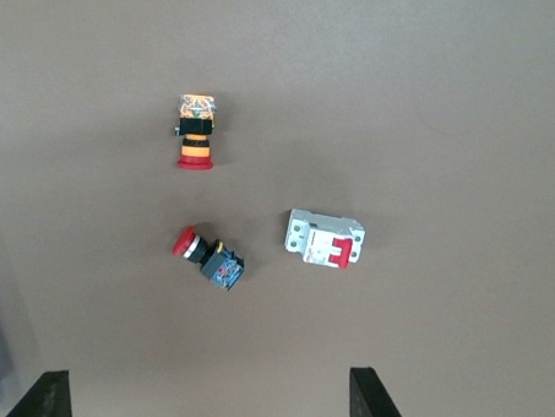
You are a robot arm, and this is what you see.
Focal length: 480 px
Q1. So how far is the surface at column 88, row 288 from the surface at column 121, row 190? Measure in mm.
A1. 131

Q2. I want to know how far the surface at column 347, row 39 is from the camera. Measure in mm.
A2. 487

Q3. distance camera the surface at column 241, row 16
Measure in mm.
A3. 476

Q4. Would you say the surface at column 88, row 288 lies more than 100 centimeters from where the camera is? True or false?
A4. false

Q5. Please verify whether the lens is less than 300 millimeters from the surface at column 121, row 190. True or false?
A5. false

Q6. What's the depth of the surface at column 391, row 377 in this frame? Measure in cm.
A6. 59.8

